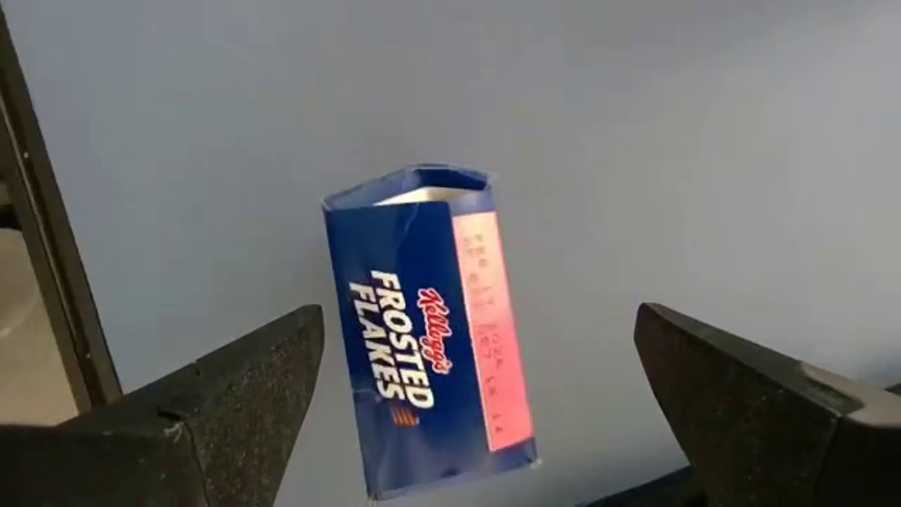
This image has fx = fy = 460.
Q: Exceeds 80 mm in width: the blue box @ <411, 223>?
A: no
